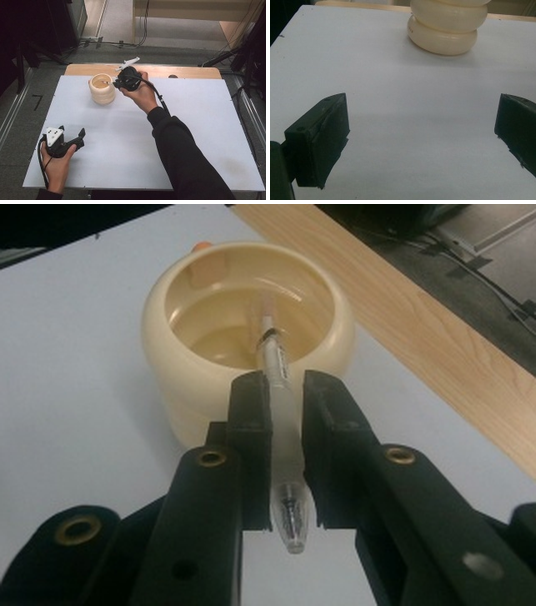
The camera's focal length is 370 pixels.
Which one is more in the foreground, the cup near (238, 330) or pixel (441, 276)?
The cup near (238, 330).
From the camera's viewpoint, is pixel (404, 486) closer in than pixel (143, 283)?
Yes.
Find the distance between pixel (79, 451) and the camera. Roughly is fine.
23 centimeters.
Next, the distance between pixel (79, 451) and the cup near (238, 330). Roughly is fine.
13 centimeters.
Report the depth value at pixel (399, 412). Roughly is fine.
26 centimeters.
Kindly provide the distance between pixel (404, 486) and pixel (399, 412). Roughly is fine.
21 centimeters.
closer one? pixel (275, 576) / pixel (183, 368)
Pixel (183, 368).
